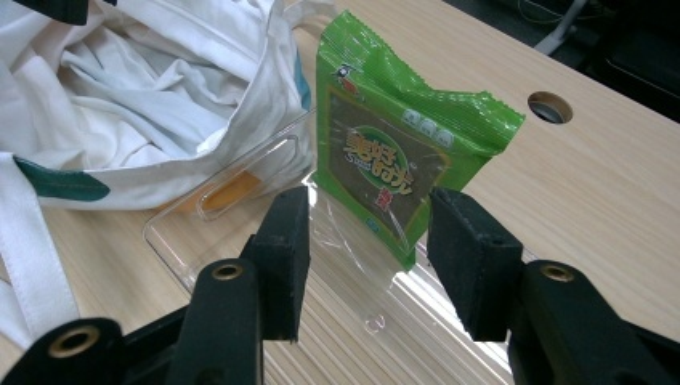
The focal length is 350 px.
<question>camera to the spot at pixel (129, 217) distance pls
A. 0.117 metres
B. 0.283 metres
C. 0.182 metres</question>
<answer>B.</answer>
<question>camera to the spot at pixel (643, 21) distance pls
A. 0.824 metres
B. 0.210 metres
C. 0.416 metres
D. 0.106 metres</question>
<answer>A.</answer>
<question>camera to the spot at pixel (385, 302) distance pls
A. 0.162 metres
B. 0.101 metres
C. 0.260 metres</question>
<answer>C.</answer>
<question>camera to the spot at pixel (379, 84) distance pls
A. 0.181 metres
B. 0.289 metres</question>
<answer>A.</answer>
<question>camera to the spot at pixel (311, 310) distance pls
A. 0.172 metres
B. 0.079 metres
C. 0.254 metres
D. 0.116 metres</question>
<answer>C.</answer>
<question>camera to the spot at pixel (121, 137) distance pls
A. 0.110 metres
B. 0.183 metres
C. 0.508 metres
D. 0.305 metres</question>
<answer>D.</answer>
